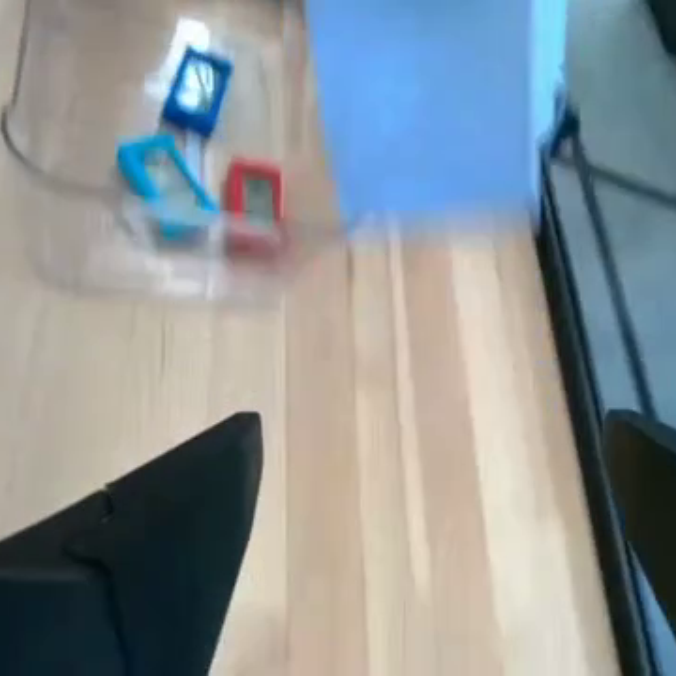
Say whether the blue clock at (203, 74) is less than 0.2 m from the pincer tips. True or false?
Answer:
False.
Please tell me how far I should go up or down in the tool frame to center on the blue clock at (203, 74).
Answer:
Up: 0.078 m.
